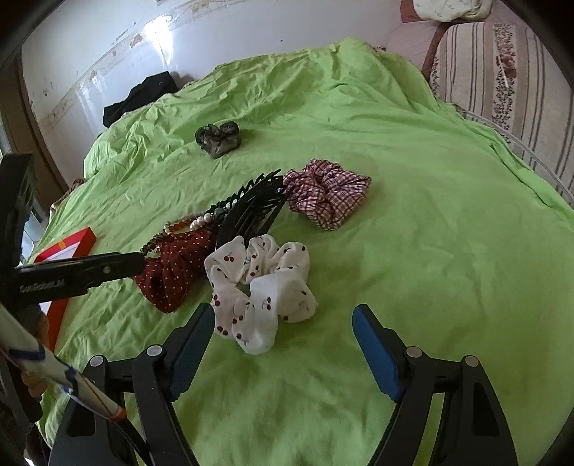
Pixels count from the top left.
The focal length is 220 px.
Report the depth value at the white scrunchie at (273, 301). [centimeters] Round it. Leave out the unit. 12
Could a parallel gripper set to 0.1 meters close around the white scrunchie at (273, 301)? yes
